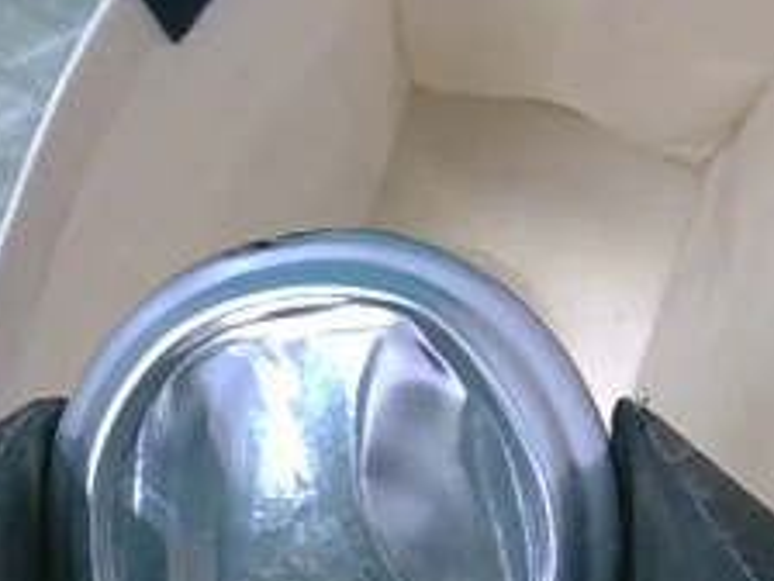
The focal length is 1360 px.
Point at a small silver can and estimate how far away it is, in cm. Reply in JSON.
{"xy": [340, 517], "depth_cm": 12.0}
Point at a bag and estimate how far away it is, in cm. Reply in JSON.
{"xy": [571, 5], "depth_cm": 41.3}
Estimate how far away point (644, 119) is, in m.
0.49
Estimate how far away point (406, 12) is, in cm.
46.1
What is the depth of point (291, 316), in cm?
12.1
